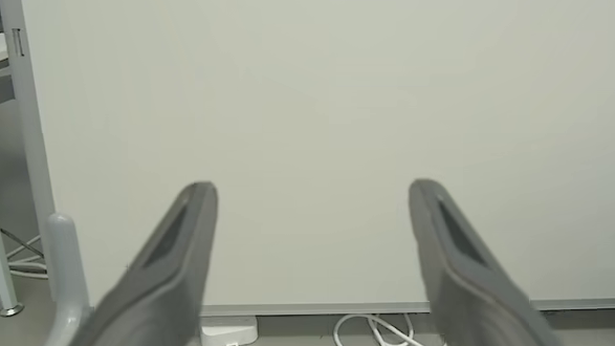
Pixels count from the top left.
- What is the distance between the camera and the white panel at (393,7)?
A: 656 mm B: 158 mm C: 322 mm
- A
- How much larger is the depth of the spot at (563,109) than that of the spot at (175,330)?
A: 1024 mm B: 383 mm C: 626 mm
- C
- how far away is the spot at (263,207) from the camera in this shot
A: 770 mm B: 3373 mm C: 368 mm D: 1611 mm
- A
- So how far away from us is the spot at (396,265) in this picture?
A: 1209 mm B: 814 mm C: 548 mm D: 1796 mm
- B
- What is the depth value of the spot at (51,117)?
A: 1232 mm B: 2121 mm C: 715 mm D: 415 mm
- C
